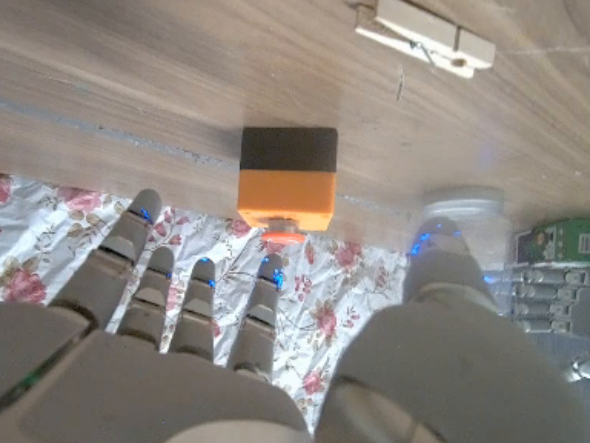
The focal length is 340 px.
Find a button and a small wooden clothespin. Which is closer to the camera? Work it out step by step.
Button: at (286, 176), depth ≈ 26.7 cm
Small wooden clothespin: at (424, 36), depth ≈ 15.8 cm
Depths: 15.8 < 26.7
Answer: small wooden clothespin
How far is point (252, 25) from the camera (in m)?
0.17
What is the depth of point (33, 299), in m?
0.52
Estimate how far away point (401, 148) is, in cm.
28.8
